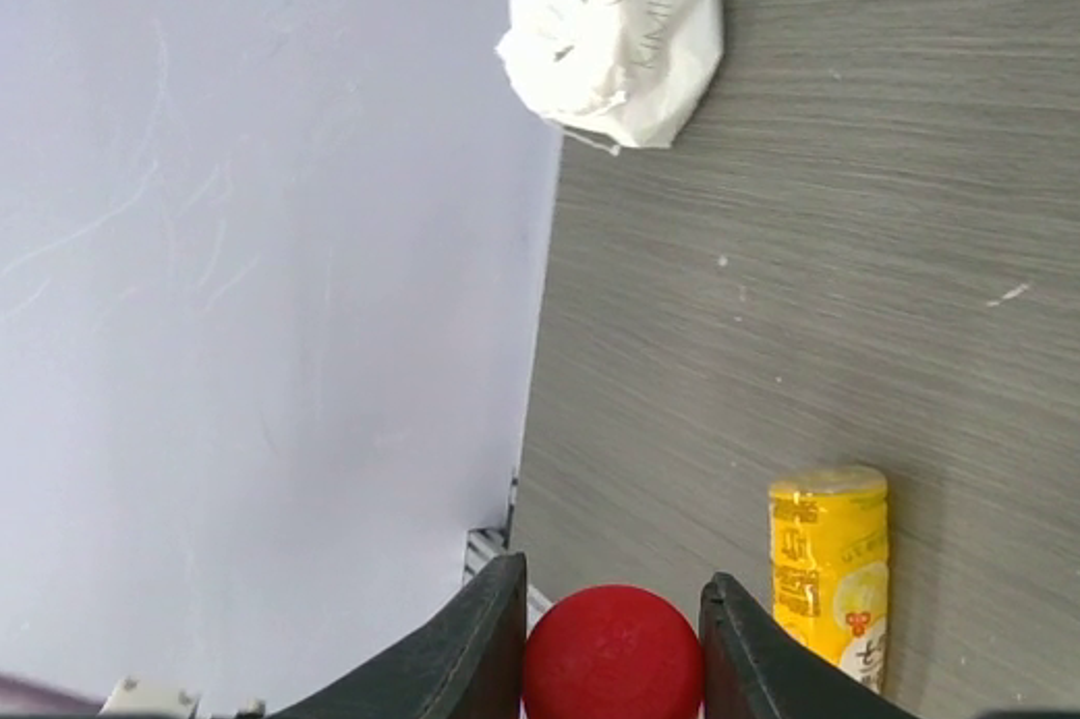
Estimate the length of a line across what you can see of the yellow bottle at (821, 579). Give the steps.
Real size: about 6.4 cm
Endpoints: (774, 581), (888, 578)
Apparent size = sqrt((888 - 774)^2 + (581 - 578)^2) = 114 px
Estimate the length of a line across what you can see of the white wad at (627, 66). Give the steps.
Real size: about 14.5 cm
Endpoints: (506, 66), (716, 66)
Apparent size = 716 - 506 = 210 px
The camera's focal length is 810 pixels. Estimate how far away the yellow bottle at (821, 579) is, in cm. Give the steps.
Distance from the camera = focal length * real size / apparent size = 810 * 6.4 / 114 = 45.5 cm
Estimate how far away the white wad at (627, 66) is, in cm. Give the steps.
Distance from the camera = focal length * real size / apparent size = 810 * 14.5 / 210 = 55.9 cm
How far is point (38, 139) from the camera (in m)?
0.540
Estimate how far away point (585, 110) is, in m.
0.540
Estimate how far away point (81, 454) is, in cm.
63.3
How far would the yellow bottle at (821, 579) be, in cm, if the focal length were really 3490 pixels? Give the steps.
Distance from the camera = focal length * real size / apparent size = 3490 * 6.4 / 114 = 195.9 cm
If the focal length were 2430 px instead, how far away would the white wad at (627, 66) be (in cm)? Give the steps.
Distance from the camera = focal length * real size / apparent size = 2430 * 14.5 / 210 = 167.8 cm
